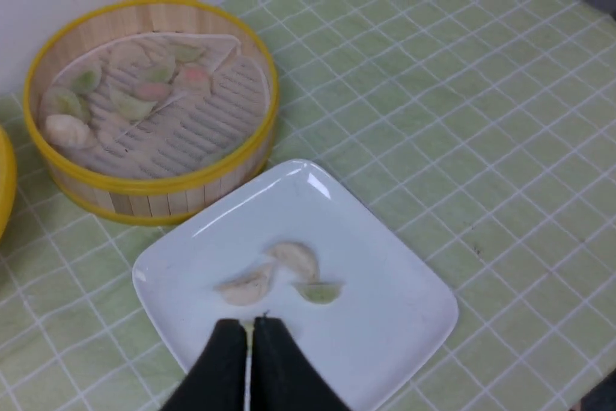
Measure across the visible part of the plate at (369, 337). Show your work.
True size ≈ 23.9 cm
Edge pixels: (200, 212), (386, 399)
Size in the image = √((386 - 200)² + (399 - 212)²) = 264 px
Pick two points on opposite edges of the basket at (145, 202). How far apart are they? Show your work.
True size ≈ 25.7 cm
Edge pixels: (46, 163), (267, 50)
Size in the image = √((267 - 46)² + (163 - 50)²) = 248 px
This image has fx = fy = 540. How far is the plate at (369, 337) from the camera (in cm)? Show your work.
Distance = focal length × true size / size in the image = 540 × 23.9 / 264 = 48.9 cm
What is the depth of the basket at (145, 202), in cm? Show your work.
Distance = focal length × true size / size in the image = 540 × 25.7 / 248 = 56.0 cm
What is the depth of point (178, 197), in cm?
51.2
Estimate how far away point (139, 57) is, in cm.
61.8
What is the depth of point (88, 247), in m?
0.54
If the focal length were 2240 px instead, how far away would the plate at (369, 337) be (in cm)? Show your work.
Distance = focal length × true size / size in the image = 2240 × 23.9 / 264 = 202.8 cm
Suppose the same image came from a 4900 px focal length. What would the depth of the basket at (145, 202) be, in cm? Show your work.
Distance = focal length × true size / size in the image = 4900 × 25.7 / 248 = 507.8 cm
